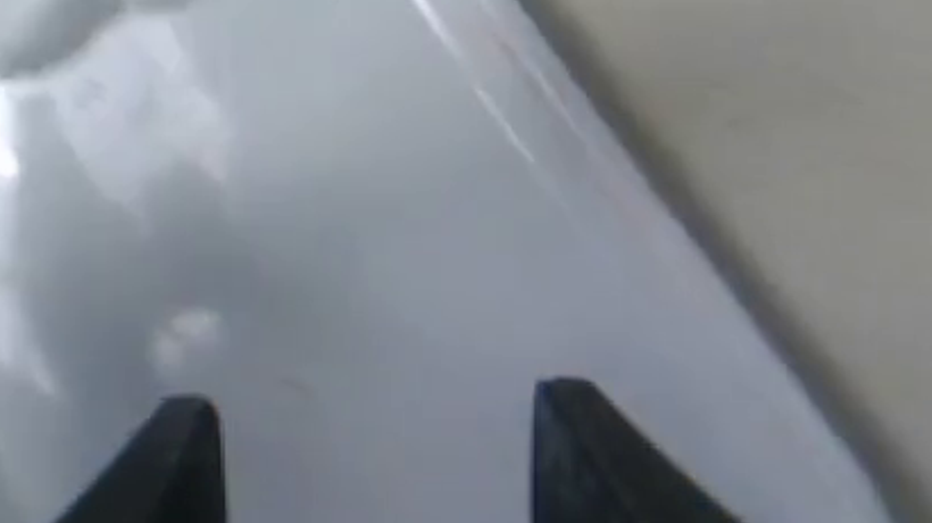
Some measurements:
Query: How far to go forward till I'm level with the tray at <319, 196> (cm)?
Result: 15 centimeters
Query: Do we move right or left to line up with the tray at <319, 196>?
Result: left
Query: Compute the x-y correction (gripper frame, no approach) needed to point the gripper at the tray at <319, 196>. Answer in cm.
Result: left by 1 centimeter; down by 3 centimeters
